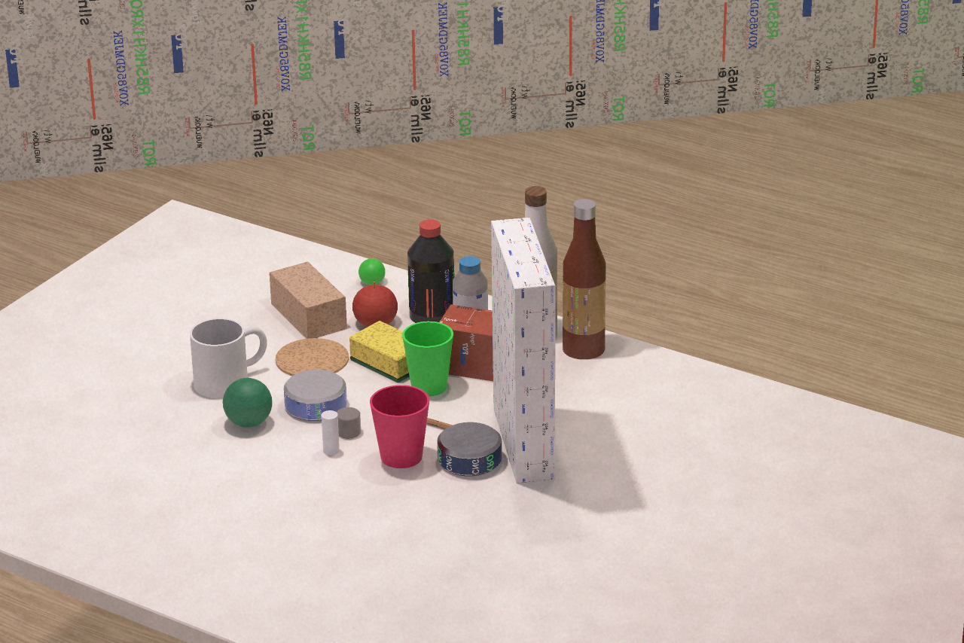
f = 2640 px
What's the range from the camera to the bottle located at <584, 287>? 11.9 ft
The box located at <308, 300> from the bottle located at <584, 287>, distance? 1.3 ft
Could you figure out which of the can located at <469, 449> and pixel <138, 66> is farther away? Pixel <138, 66>
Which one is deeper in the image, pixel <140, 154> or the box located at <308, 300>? Pixel <140, 154>
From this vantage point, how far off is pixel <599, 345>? 12.1 ft
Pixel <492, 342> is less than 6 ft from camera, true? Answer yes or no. No
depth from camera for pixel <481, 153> 20.5 ft
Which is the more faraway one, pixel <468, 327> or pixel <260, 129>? Pixel <260, 129>
